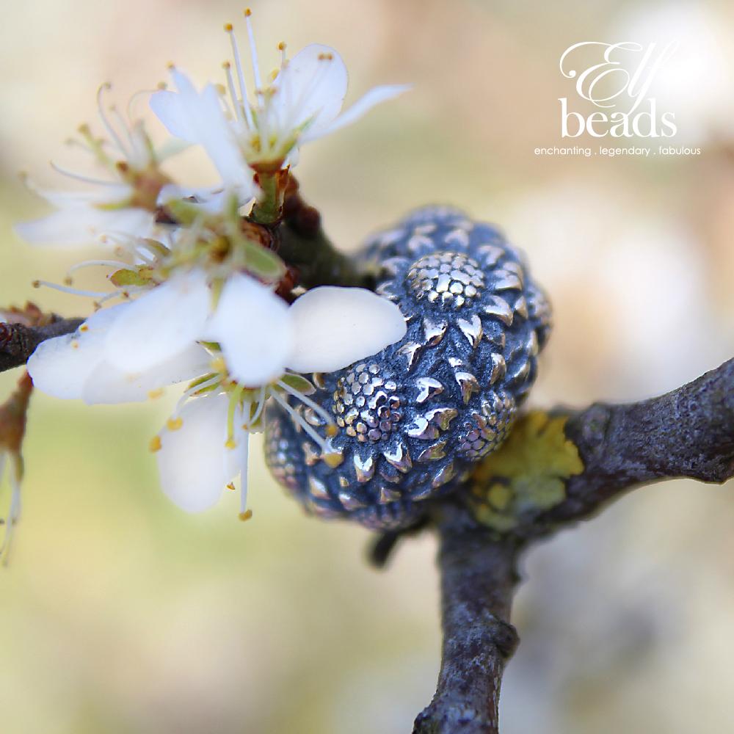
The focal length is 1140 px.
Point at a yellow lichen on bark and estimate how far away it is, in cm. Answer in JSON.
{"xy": [524, 472], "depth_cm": 5.4}
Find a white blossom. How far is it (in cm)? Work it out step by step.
Location: (219, 367)
Edges: (42, 390), (404, 329)
Apparent size = sqrt((404 - 42)**2 + (390 - 329)**2) = 367 px
True size ~ 1.4 cm
Depth = focal length * true size / apparent size = 1140 * 1.4 / 367 = 4.3 cm
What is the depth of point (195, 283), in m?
0.041
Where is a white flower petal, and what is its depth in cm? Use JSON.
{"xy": [85, 224], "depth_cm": 4.7}
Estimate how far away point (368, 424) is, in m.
0.046
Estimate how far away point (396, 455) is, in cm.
4.6
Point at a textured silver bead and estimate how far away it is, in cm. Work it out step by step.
Location: (422, 374)
Edges: (338, 515), (503, 238)
Apparent size = sqrt((503 - 338)**2 + (515 - 238)**2) = 322 px
True size ~ 1.3 cm
Depth = focal length * true size / apparent size = 1140 * 1.3 / 322 = 4.6 cm
